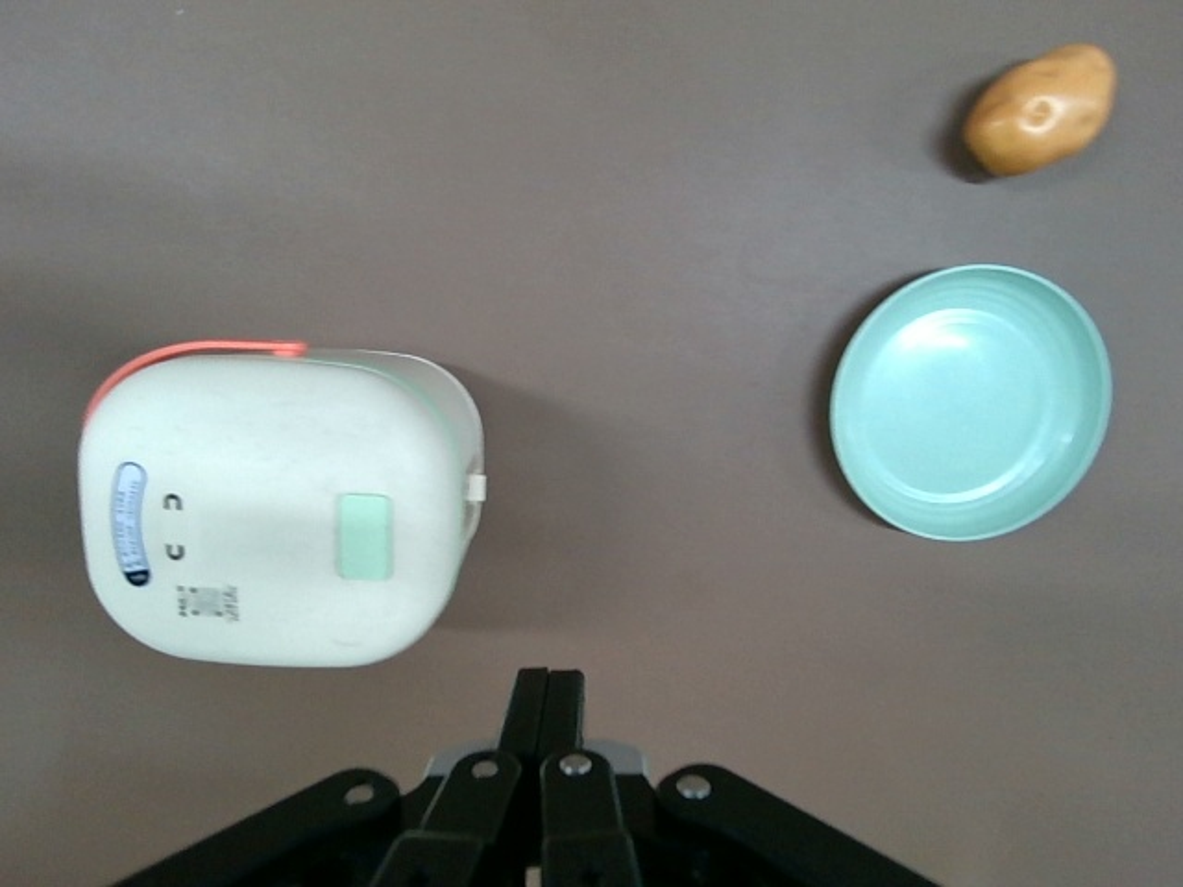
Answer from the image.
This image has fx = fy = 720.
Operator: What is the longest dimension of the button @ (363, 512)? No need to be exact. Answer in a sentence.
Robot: Physically, the button @ (363, 512) is about 4 centimetres in length.
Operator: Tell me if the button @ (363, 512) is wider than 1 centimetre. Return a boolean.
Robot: True
